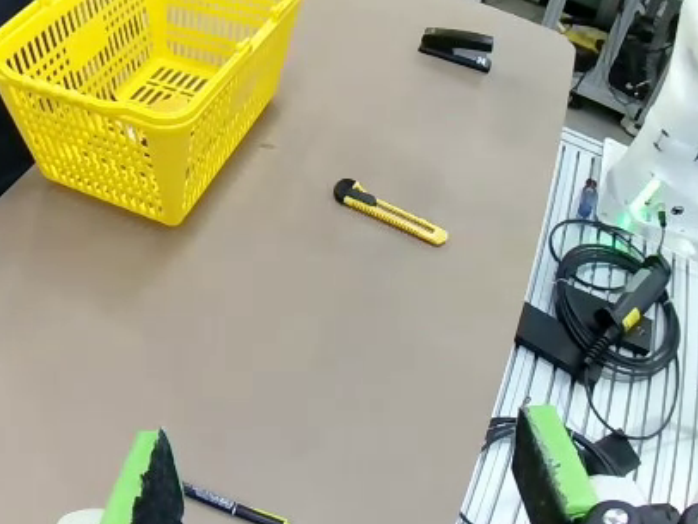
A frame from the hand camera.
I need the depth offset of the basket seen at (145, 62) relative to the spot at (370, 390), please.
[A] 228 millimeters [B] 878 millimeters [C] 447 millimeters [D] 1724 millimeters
[A] 228 millimeters

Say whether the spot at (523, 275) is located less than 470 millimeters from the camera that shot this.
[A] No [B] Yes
[A] No

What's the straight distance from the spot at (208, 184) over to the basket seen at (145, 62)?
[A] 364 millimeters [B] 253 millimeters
[B] 253 millimeters

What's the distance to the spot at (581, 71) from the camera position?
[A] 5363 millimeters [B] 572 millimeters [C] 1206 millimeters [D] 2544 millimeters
[D] 2544 millimeters

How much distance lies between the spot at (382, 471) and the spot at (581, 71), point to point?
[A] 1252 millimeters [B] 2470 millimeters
[B] 2470 millimeters

